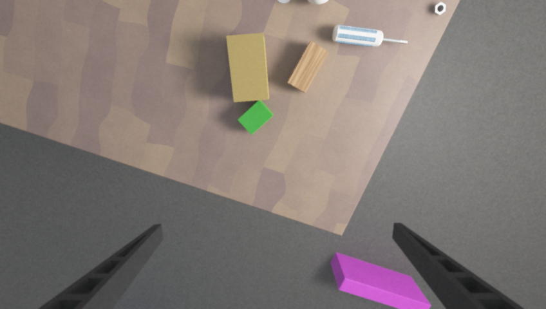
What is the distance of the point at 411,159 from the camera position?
1.335 m

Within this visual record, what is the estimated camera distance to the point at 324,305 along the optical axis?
1.607 m

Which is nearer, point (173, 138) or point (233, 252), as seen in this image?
point (173, 138)

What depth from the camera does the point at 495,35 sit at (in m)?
1.166

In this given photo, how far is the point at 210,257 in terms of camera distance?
1519mm

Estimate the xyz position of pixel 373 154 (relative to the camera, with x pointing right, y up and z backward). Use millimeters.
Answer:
(158, -1, -392)

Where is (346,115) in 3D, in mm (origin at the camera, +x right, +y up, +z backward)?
(112, 59, -376)

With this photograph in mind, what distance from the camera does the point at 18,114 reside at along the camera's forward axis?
0.382 m

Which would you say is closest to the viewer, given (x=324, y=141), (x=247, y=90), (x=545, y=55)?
(x=247, y=90)

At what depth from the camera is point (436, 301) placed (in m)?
1.588

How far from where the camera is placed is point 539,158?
132.4 centimetres

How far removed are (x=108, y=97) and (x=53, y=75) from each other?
83 mm

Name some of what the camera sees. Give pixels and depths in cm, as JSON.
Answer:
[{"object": "nut", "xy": [442, 8], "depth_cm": 33.3}, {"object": "block", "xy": [255, 116], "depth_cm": 35.3}, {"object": "screwdriver", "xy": [360, 36], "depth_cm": 32.7}]

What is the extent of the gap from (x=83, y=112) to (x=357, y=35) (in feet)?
1.358

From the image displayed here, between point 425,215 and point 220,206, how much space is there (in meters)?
1.175

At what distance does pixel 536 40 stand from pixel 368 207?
1.116m

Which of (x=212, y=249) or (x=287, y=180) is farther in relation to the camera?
(x=212, y=249)

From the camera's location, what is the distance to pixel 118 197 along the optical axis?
4.651 ft
